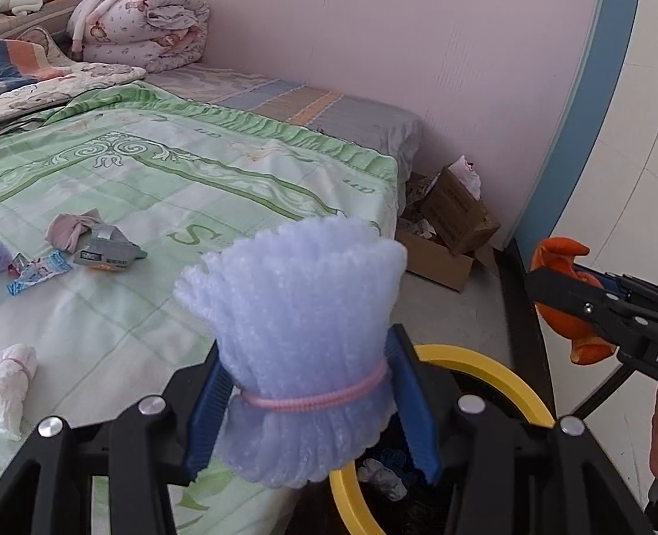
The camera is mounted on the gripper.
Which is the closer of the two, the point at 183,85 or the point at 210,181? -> point at 210,181
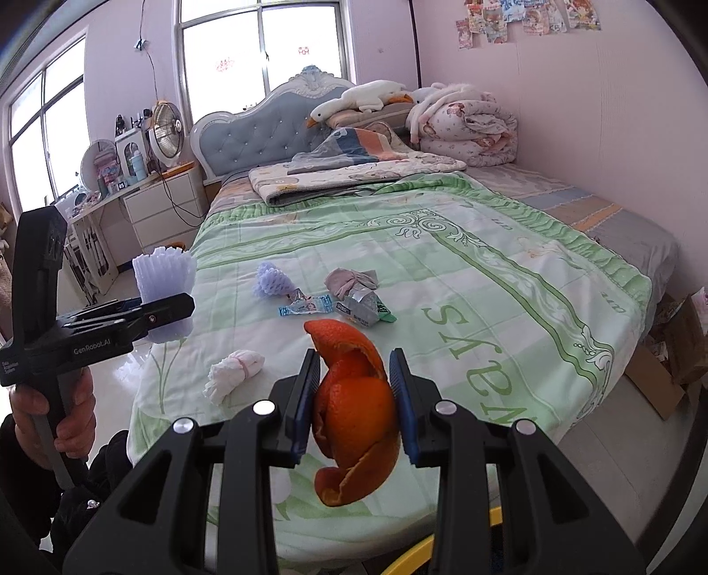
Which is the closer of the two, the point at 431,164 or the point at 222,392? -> point at 222,392
